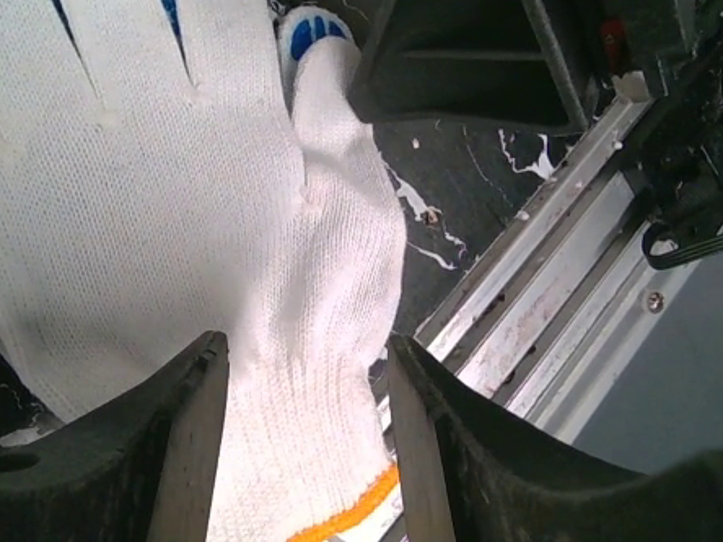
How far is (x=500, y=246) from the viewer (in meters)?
0.26

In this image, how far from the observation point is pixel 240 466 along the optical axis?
0.609 ft

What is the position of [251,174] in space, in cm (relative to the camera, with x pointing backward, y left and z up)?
(-18.9, 3.3, 2.9)

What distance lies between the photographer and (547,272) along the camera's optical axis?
10.96 inches

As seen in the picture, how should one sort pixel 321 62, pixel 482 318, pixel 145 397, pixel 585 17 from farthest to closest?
1. pixel 482 318
2. pixel 321 62
3. pixel 585 17
4. pixel 145 397

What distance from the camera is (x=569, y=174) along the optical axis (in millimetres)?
281

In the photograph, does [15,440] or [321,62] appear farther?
[321,62]

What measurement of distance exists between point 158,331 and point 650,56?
140 mm

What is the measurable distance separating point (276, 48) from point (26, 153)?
79 millimetres

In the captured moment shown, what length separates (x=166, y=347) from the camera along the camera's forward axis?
0.18m

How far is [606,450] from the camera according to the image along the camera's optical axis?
0.30 meters

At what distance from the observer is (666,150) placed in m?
0.30

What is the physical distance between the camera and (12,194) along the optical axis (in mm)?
155

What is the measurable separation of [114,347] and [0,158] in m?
0.06

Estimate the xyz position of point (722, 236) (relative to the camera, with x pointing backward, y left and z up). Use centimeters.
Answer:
(-29.2, -15.8, 1.5)

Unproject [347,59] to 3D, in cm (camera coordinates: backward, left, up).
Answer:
(-21.0, 0.5, 7.0)

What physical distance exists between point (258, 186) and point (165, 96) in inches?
1.46

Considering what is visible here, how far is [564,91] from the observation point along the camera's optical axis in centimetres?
15.4

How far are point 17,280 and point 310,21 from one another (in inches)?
4.75

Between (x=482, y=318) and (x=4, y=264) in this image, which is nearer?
(x=4, y=264)

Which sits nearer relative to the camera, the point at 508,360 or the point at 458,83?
the point at 458,83

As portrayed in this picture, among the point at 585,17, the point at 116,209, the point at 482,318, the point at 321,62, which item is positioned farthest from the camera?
the point at 482,318
